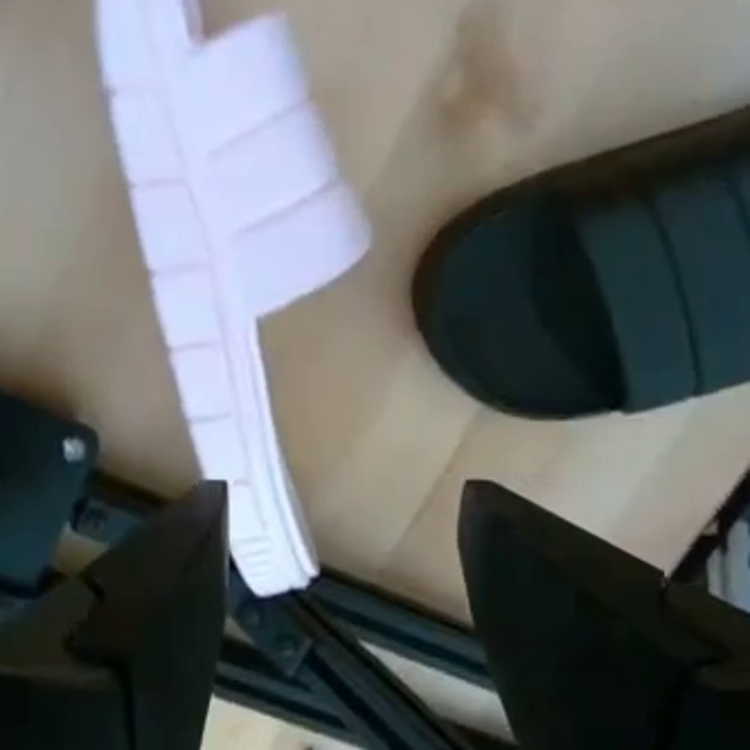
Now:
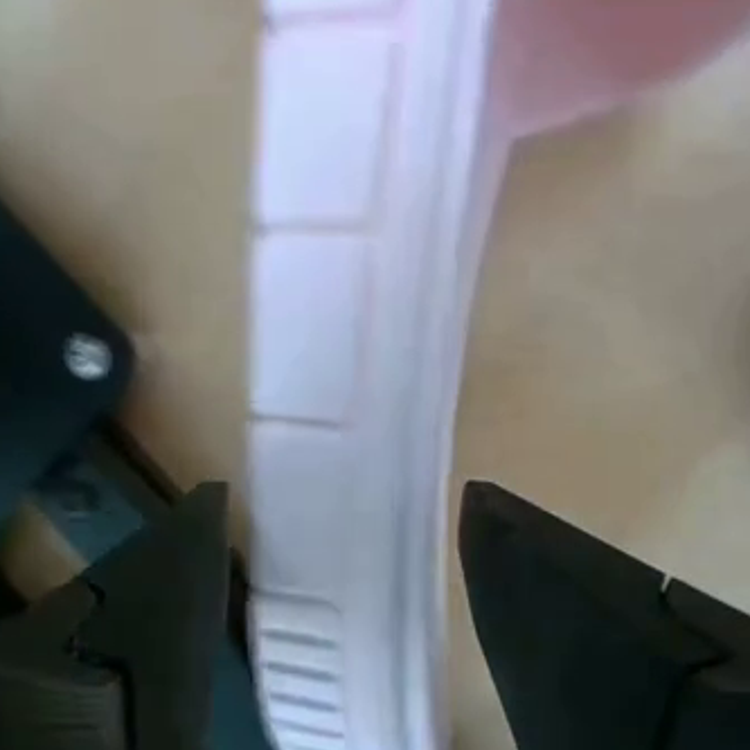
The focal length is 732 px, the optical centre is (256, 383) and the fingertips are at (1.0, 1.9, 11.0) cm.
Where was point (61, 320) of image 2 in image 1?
[54, 436]
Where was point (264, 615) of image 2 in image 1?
[233, 533]
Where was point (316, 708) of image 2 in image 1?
[263, 564]
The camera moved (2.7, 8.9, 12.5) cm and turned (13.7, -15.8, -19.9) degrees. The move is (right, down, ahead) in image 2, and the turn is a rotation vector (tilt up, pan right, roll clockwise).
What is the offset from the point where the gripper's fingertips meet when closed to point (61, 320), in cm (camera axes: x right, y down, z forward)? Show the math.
Same point in image 1: (54, 436)
Lens distortion: small
Without the rotation = (54, 436) rotated by (-13.7, 15.8, 19.9) degrees = (218, 572)
Shift in y = 572 - 320 = 252 px
Pixels from centre = 572 - 383 = 189 px
Depth = (focal length · move down - pixels from centre · move ahead) / shift = (732 · 8.9 - 189 · 12.5) / 252 = (6514.8 - 2362.5) / 252 = 4152.3 / 252 = 16.5 cm
Right of the camera = (x - centre x) · depth / focal length = (61 - 256) · 16.5 / 732 = -4.4 cm
Down from the camera = (y - centre y) · depth / focal length = (320 - 383) · 16.5 / 732 = -1.4 cm
From the fingertips = (right, down, depth) - fingertips = (-4.4, -1.4, 16.5) - (1.0, 1.9, 11.0) = (-5.4, -3.3, 5.5) cm
Would the fingertips close on that exact spot? no
